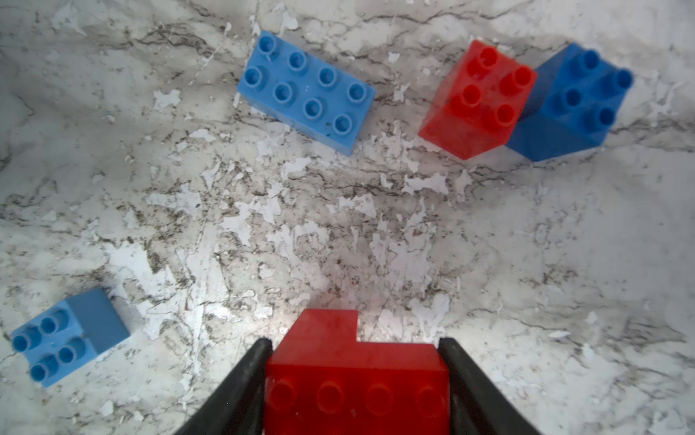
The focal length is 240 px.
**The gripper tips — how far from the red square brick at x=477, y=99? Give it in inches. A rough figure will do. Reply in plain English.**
Straight-line range from the fingertips to the red square brick at x=477, y=99: 4 inches.

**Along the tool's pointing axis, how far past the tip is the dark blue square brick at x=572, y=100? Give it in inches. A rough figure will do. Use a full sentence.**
The dark blue square brick at x=572, y=100 lies ahead of the gripper tips, along the gripper axis, by 2 inches.

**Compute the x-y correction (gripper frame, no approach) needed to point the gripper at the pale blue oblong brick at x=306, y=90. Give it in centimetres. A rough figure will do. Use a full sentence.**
The sideways and vertical offset from the gripper's axis to the pale blue oblong brick at x=306, y=90 is 2 centimetres to the left and 9 centimetres up.

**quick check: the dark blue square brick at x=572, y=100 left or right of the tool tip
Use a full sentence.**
The dark blue square brick at x=572, y=100 is positioned to the gripper's right.

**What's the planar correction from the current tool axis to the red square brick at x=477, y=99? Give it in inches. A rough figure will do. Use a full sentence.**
To line the gripper up with the red square brick at x=477, y=99 in its own frame, it should move 2 inches to the right and 3 inches up.

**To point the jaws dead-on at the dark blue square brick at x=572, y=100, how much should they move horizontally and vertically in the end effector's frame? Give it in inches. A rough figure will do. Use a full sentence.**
In the gripper frame, pointing the fingers straight at the dark blue square brick at x=572, y=100 calls for a shift of 4 inches to the right and 3 inches up.

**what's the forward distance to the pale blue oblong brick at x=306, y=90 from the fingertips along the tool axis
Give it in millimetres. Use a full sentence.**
Along where the gripper points, the separation between its tips and the pale blue oblong brick at x=306, y=90 is 72 millimetres.

